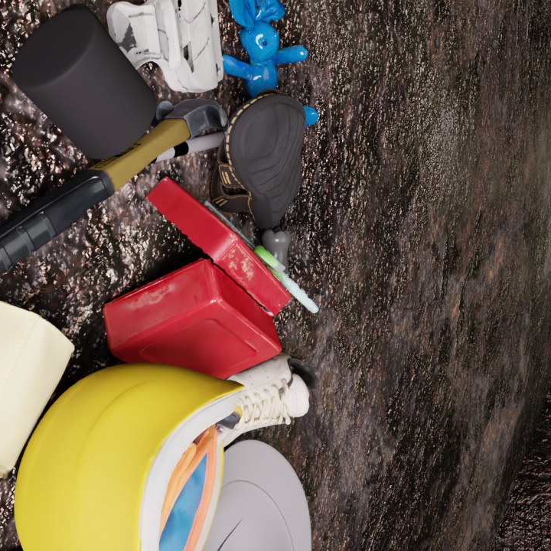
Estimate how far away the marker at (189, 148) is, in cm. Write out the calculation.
Edge pixels: (158, 155), (222, 140)
Real span across the line of sight ~ 6.8 cm
Span in the image = sqrt((222 - 158)**2 + (155 - 140)**2) = 66 px
Focal length ~ 700 px
Depth = focal length * real span / span in the image = 700 * 6.8 / 66 = 72.1 cm
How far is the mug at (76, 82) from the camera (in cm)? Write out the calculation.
Edge pixels: (37, 28), (133, 144)
Real span across the line of sight ~ 12.1 cm
Span in the image = sqrt((133 - 37)**2 + (144 - 28)**2) = 151 px
Depth = focal length * real span / span in the image = 700 * 12.1 / 151 = 56.1 cm
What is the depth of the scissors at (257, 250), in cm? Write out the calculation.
Edge pixels: (207, 201), (316, 313)
Real span across the line of sight ~ 17.0 cm
Span in the image = sqrt((316 - 207)**2 + (313 - 201)**2) = 156 px
Depth = focal length * real span / span in the image = 700 * 17.0 / 156 = 76.3 cm
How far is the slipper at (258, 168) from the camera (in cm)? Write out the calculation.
Edge pixels: (284, 94), (244, 211)
Real span across the line of sight ~ 13.2 cm
Span in the image = sqrt((284 - 244)**2 + (211 - 94)**2) = 124 px
Depth = focal length * real span / span in the image = 700 * 13.2 / 124 = 74.5 cm
